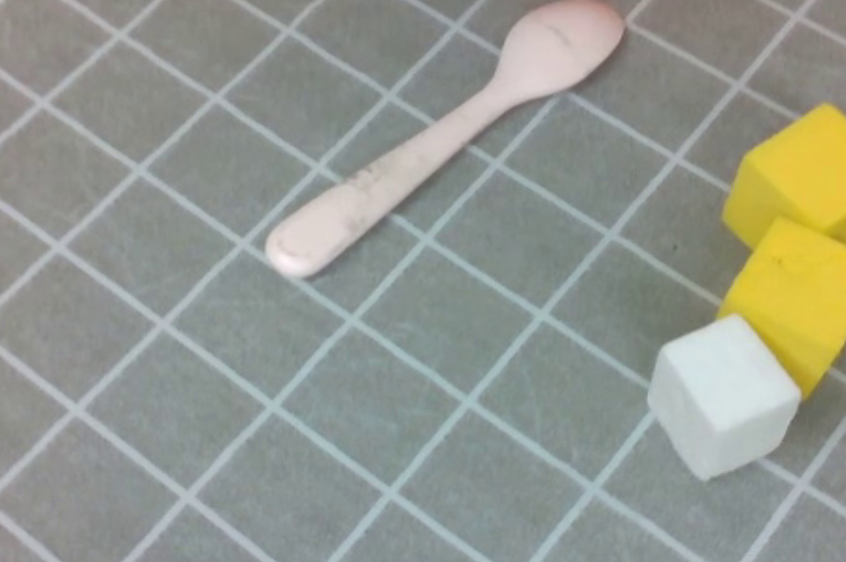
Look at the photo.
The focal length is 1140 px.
Prompt: Which would be the incorrect pick if the instruction was 'take the one on the right in this view', the white cube at pixel column 722, row 396 or the spoon at pixel column 559, row 42?
Response: The spoon

Prompt: The gripper is over the spoon at pixel column 559, row 42 and must go to the white cube at pixel column 722, row 396. Which way across the image should it move, left or right?
Response: Right

